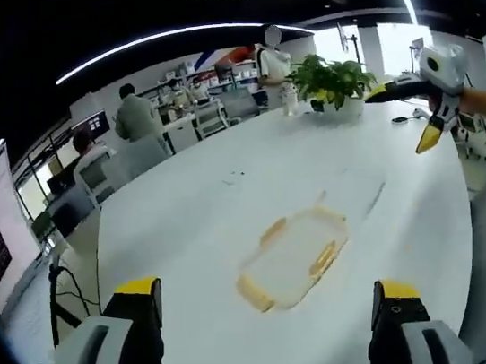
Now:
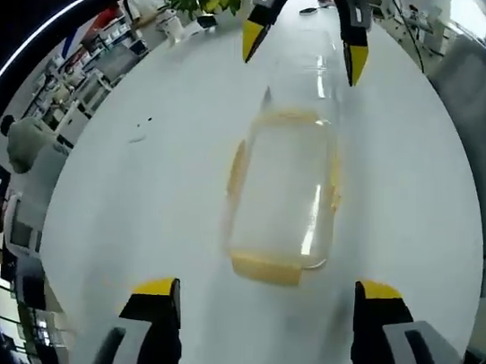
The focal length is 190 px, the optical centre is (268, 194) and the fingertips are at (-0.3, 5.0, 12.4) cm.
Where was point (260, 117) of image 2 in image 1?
[309, 208]
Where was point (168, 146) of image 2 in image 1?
[244, 198]
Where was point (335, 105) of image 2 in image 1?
[365, 216]
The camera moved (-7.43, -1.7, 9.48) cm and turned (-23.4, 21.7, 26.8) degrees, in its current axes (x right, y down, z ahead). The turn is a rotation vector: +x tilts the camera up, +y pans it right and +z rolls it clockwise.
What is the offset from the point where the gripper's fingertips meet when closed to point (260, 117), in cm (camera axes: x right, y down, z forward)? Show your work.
Match in image 1: (309, 208)
Lens distortion: small
Without the rotation = (309, 208) rotated by (23.4, -21.7, -26.8) degrees = (221, 126)
Disparity in x = 221 − 260 = -39 px
Pixels from centre = 221 − 268 = -47 px
Depth = (focal length × move right − pixels from centre × move ahead) / disparity = (190 × (-7.43) − (-47) × 9.48) / (-39) = (-1411.7 − (-445.56)) / (-39) = -966.14 / (-39) = 24.8 cm
Right of the camera ≈ -1.1 cm
Down from the camera ≈ -10.5 cm
From the fingertips = (right, down, depth) − fingertips = (-1.1, -10.5, 24.8) − (-0.3, 5.0, 12.4) = (-0.8, -15.5, 12.4) cm
Between the fingers? no
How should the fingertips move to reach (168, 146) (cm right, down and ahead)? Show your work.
Match in image 1: (244, 198)
Lens distortion: too large to triangulate
Depth ≈ 27.3 cm
Right of the camera ≈ -16.5 cm
Down from the camera ≈ -7.8 cm
From the fingertips = (right, down, depth) − fingertips = (-16.5, -7.8, 27.3) − (-0.3, 5.0, 12.4) = (-16.2, -12.8, 14.9) cm
Between the fingers? no
